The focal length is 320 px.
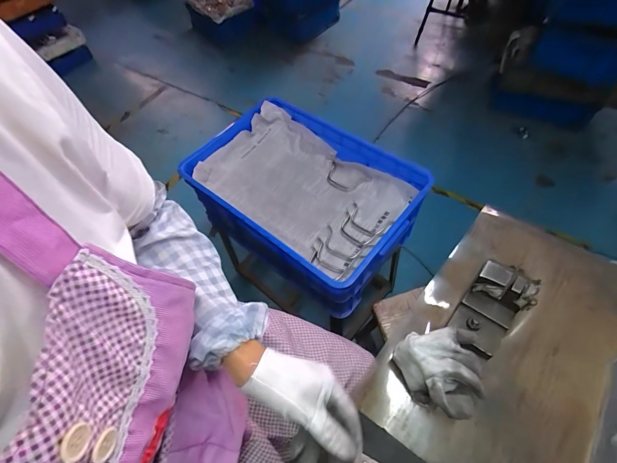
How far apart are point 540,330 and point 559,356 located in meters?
0.04

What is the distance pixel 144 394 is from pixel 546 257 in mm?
551

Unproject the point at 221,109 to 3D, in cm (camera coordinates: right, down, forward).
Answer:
(-53.7, -76.3, 203.5)

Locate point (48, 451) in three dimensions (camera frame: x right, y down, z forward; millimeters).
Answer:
(-133, 112, 164)

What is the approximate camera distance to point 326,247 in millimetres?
766

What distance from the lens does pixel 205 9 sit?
93.65 inches

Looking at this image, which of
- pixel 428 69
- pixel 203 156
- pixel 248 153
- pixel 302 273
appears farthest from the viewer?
pixel 428 69

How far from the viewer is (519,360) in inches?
16.01

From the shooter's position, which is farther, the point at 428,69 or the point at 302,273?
the point at 428,69

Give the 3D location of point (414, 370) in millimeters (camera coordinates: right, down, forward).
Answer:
(126, 163, 375)

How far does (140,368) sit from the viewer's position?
0.782ft

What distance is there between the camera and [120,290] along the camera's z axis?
226 mm

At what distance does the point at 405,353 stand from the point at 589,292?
0.29 metres

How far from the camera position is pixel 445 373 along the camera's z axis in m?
0.35

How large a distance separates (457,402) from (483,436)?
0.08 metres

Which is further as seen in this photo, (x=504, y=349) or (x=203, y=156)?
(x=203, y=156)

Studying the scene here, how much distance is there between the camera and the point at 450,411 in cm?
33.2

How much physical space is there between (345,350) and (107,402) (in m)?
0.40

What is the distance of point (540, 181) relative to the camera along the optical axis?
5.842ft

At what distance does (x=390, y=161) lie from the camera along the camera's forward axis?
778mm

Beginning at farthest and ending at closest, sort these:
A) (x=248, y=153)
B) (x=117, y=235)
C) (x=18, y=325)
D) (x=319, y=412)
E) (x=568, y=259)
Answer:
1. (x=248, y=153)
2. (x=568, y=259)
3. (x=319, y=412)
4. (x=117, y=235)
5. (x=18, y=325)

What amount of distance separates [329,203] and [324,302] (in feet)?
0.84

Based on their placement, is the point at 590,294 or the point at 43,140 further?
the point at 590,294
